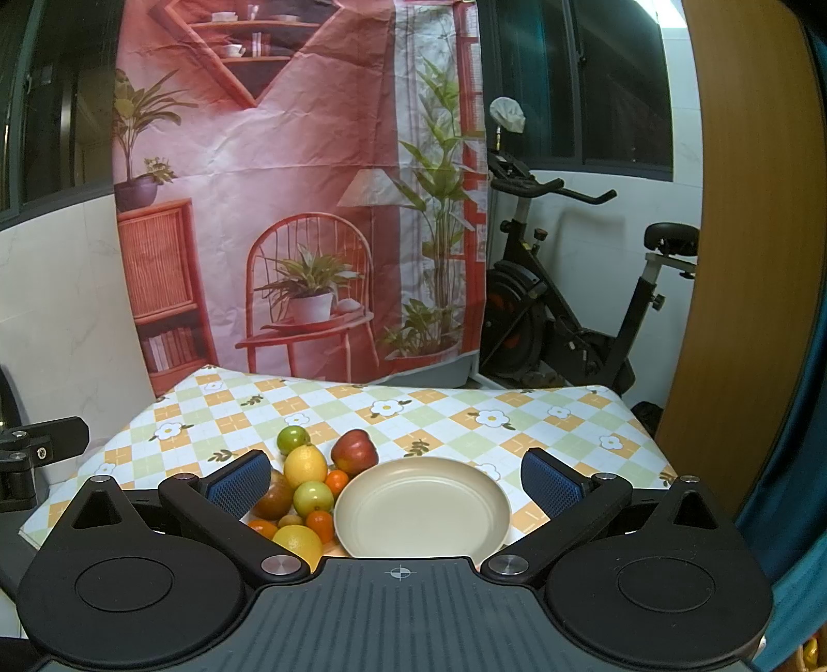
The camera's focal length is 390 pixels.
Looking at the picture, what's the actual width of the large red apple?
Options: 2.5 centimetres | 5.4 centimetres
Answer: 5.4 centimetres
Camera-wise, the big yellow fruit located at (x=305, y=463) or the lemon located at (x=300, y=539), which is closer?
Options: the big yellow fruit | the lemon
Answer: the lemon
